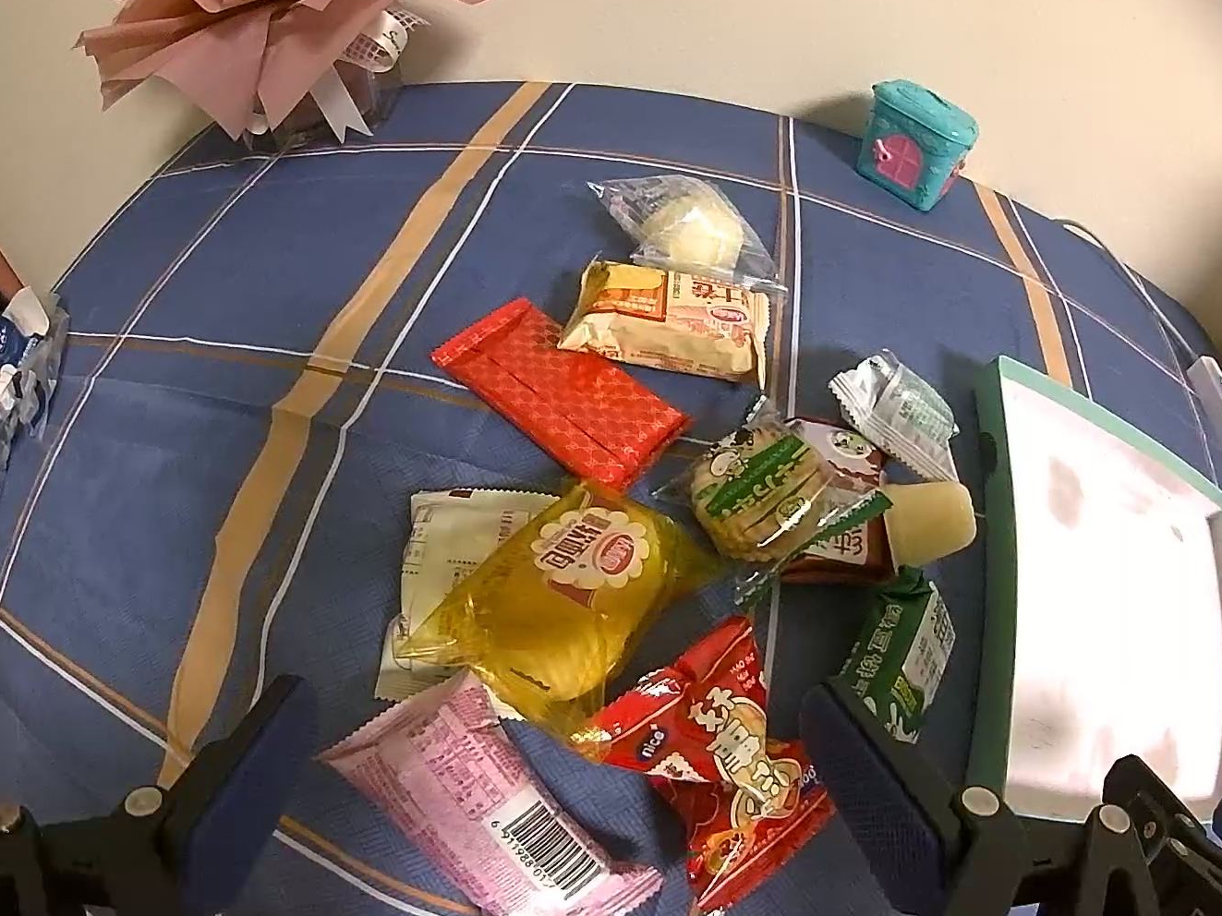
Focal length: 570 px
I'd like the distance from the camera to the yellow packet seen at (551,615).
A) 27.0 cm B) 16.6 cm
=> B
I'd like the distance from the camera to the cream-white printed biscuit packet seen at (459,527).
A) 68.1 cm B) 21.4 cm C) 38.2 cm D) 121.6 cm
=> B
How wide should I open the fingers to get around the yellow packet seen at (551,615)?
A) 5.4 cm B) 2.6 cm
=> A
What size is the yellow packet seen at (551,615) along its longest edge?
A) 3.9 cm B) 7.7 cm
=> B
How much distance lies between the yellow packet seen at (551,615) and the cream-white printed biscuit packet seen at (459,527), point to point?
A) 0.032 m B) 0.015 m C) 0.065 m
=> C
